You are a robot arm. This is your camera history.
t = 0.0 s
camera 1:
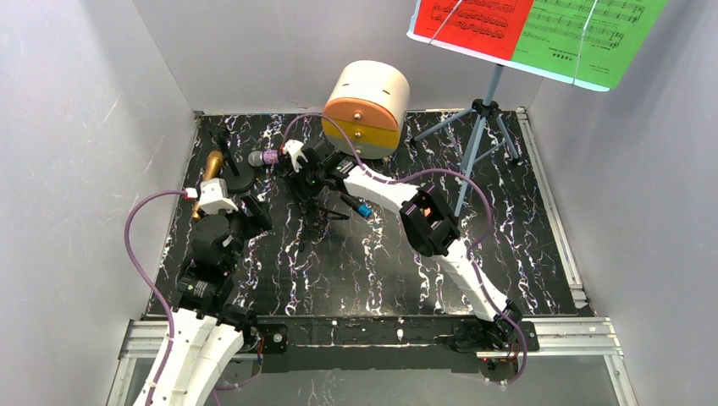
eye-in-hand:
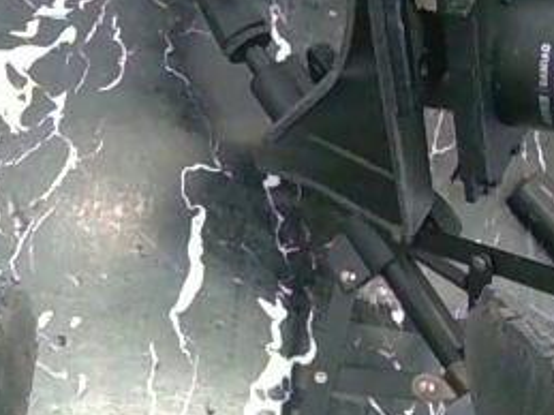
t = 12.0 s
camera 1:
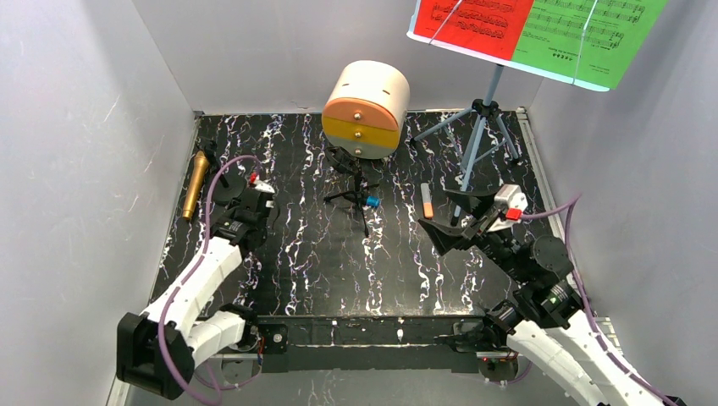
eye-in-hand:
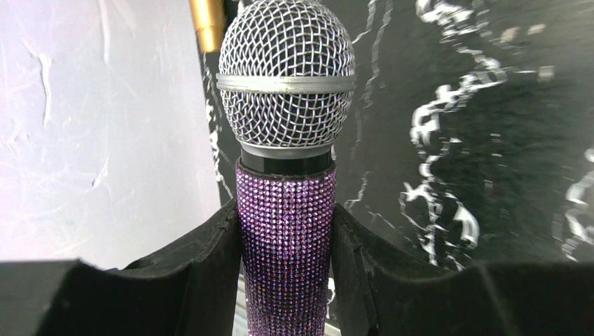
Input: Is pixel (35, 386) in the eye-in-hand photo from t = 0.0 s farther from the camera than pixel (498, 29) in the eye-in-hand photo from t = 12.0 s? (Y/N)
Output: Y
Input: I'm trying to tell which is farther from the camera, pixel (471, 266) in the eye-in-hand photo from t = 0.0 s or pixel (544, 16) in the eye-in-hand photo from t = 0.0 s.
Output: Pixel (471, 266) in the eye-in-hand photo from t = 0.0 s
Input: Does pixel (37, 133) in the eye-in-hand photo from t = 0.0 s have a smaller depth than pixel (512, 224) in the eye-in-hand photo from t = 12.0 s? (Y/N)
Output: N
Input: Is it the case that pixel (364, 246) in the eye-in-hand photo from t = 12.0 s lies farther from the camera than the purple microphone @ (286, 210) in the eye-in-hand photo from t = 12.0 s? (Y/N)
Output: N
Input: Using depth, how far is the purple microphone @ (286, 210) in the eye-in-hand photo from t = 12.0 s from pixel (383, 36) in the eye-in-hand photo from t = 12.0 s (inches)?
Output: 6.2 in
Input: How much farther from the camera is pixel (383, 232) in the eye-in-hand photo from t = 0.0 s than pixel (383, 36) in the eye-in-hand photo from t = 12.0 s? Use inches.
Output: 6.1 in
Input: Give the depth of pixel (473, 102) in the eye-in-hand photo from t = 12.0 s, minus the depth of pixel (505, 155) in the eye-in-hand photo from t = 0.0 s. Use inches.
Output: -5.4 in
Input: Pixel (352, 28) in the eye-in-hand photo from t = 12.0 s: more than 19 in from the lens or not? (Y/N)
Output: N
